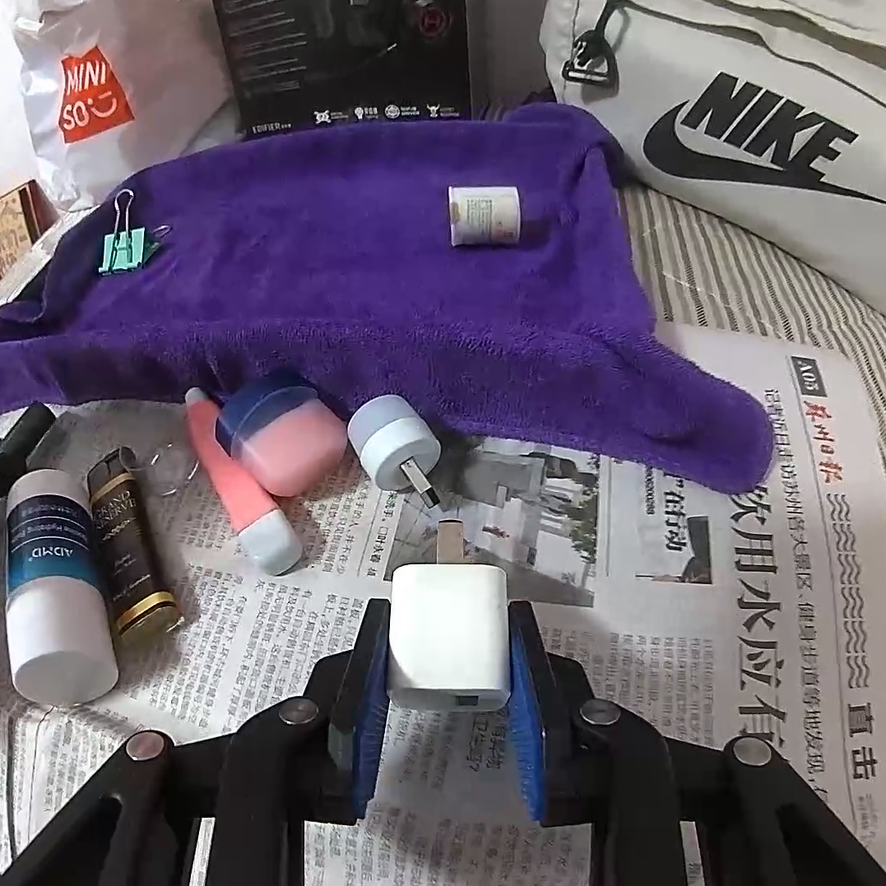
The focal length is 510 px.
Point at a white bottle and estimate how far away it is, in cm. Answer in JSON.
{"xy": [57, 626], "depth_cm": 10.5}
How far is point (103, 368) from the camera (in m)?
0.17
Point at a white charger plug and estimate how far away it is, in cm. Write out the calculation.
Location: (450, 656)
Edge pixels: (390, 613), (507, 617)
Apparent size = √((507 - 390)² + (617 - 613)²) = 117 px
Physical size ≈ 2.5 cm
Distance from the camera = focal length · physical size / apparent size = 510 · 2.5 / 117 = 10.9 cm
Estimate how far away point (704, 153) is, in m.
0.21
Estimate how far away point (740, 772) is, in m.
0.06
